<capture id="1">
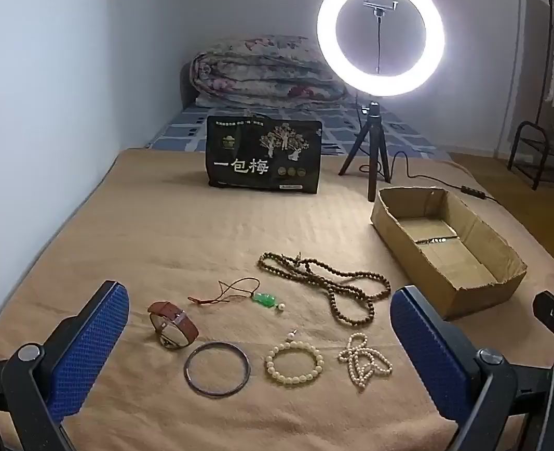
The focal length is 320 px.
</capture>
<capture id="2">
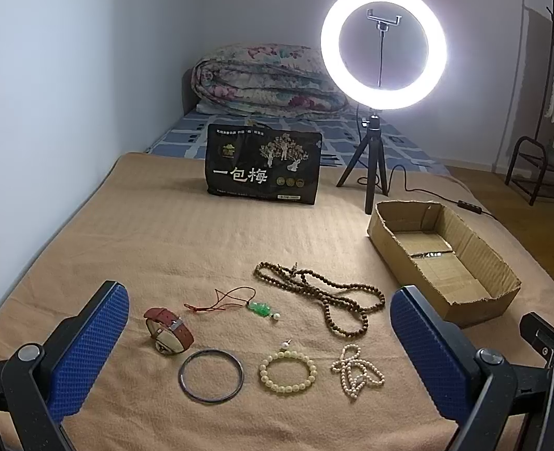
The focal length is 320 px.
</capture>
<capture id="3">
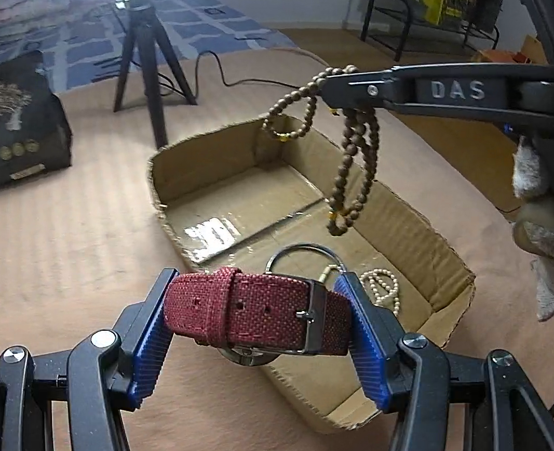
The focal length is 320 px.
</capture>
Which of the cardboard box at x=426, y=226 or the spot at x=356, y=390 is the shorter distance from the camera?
the spot at x=356, y=390

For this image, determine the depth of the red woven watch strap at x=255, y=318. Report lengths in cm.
about 8.0cm

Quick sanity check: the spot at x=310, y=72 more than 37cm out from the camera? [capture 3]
yes

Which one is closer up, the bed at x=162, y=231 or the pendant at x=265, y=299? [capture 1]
the pendant

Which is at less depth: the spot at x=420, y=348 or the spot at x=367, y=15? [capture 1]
the spot at x=420, y=348

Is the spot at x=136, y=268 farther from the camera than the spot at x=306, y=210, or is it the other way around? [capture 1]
the spot at x=306, y=210

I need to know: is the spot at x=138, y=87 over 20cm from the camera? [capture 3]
yes

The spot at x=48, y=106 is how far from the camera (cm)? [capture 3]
about 26.8cm

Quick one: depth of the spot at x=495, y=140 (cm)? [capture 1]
about 199.3cm

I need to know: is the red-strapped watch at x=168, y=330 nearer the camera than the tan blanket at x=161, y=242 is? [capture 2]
yes

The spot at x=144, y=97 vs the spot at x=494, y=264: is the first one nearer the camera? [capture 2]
no

